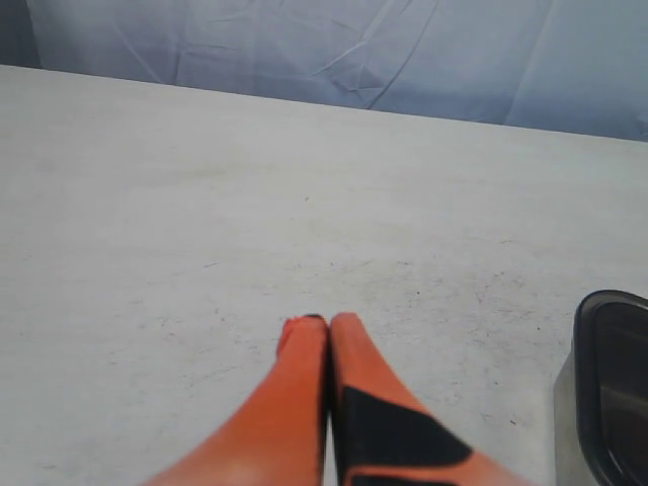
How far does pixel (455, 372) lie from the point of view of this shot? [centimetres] About 35.7 cm.
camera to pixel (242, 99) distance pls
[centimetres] About 66.3 cm.
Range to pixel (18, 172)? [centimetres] About 46.0 cm.
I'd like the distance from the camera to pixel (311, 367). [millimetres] About 90 mm.
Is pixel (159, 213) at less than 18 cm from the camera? No.
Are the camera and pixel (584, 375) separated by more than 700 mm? No.
